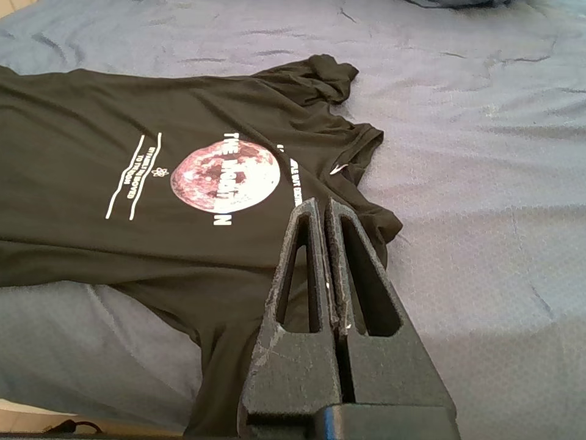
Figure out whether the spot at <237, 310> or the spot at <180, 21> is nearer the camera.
spot at <237, 310>

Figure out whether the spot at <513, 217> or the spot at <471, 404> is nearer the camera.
spot at <471, 404>

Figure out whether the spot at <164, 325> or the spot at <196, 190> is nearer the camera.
spot at <164, 325>

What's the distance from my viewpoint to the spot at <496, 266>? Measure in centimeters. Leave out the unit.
40.9

